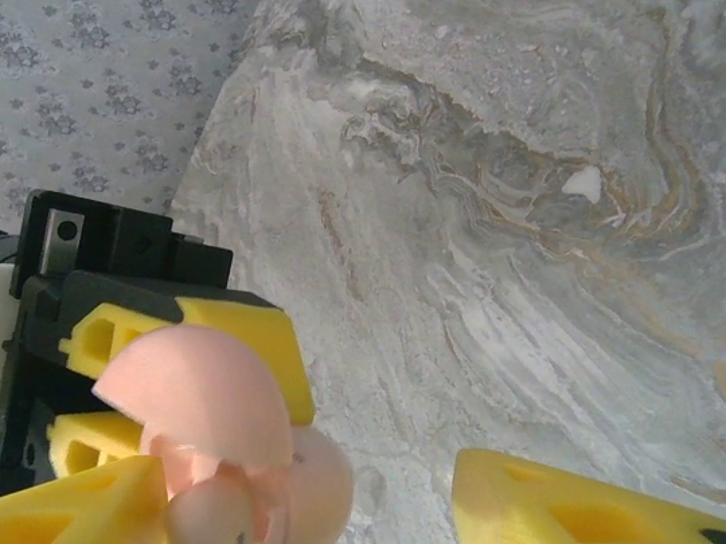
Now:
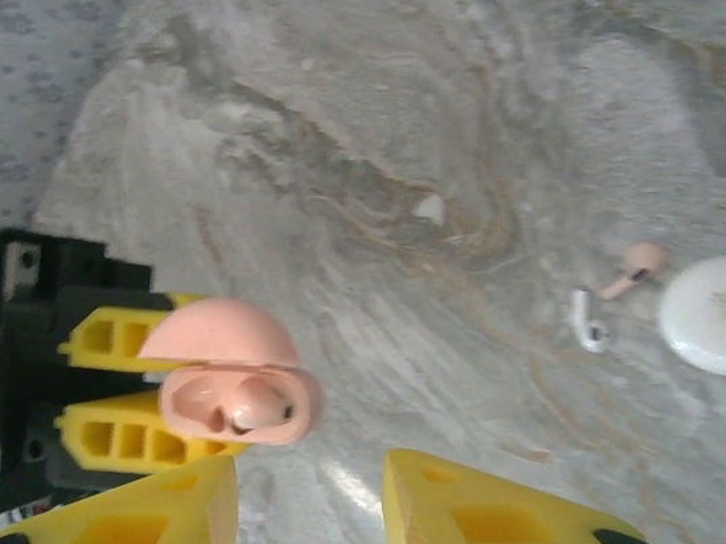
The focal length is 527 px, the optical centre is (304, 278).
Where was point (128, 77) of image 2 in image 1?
[260, 64]
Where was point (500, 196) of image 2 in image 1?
[681, 165]
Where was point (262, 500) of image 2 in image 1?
[371, 502]
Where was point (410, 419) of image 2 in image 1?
[548, 431]
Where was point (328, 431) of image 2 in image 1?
[447, 436]
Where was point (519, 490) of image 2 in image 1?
on the gripper
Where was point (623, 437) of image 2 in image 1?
out of view
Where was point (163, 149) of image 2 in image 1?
[289, 133]
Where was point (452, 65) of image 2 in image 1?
[620, 11]
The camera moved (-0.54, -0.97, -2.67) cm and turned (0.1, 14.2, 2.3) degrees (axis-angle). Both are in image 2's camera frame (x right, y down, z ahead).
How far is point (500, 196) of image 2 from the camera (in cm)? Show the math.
Same point in image 1: (681, 165)
Lens distortion: small
Without the rotation = (681, 165) rotated by (-0.1, -14.2, -2.3) degrees = (506, 169)
Parallax in y = 169 - 196 = -27 px
Pixels from centre = 169 - 278 = -109 px
Depth = (focal length · move down - pixels from centre · move ahead) / parallax = (527 · (-0.97) - (-109) · (-2.67)) / (-27) = (-511.19 - 291.03) / (-27) = -802.22 / (-27) = 29.7 cm
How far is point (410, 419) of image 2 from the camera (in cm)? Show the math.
Same point in image 1: (548, 431)
Lens distortion: small
Without the rotation = (548, 431) rotated by (-0.1, -14.2, -2.3) degrees = (408, 413)
Parallax in y = 413 - 419 = -6 px, too small to triangulate
Depth ≈ 30.1 cm
